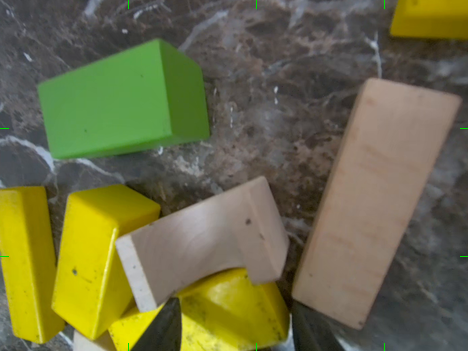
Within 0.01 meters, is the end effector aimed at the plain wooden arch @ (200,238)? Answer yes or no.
No.
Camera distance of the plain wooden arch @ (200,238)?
0.10 meters.
